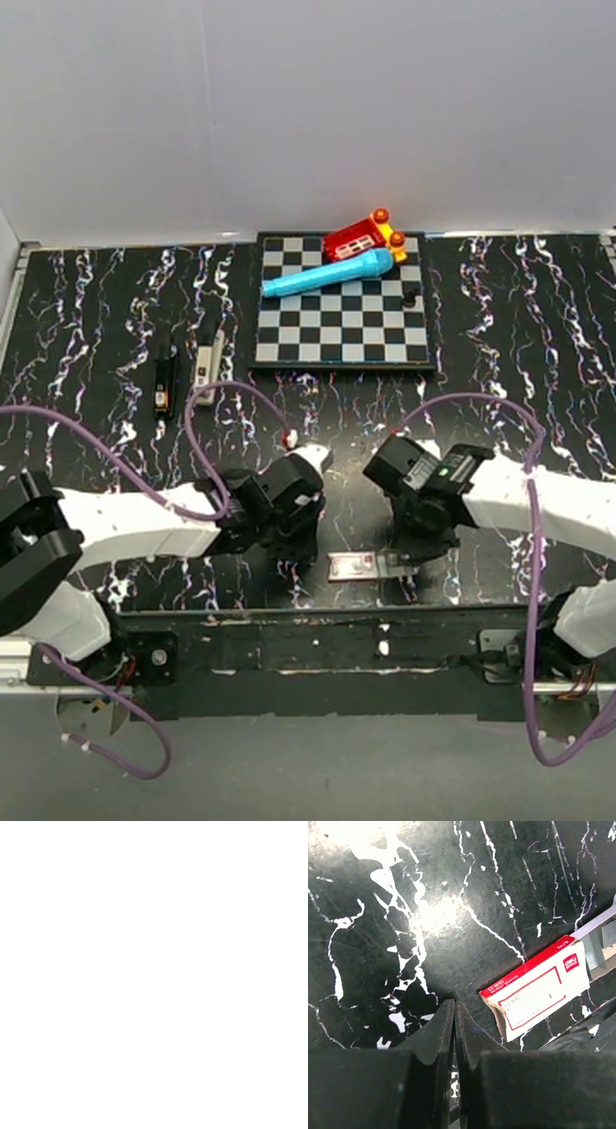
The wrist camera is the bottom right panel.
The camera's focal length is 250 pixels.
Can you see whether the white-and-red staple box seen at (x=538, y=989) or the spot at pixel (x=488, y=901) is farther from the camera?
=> The white-and-red staple box seen at (x=538, y=989)
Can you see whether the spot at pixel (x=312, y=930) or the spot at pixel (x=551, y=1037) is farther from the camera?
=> The spot at pixel (x=551, y=1037)
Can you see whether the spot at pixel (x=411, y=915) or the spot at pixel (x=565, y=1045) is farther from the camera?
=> The spot at pixel (x=565, y=1045)
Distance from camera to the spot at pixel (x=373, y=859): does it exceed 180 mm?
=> No
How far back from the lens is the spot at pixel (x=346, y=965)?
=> Approximately 122 mm
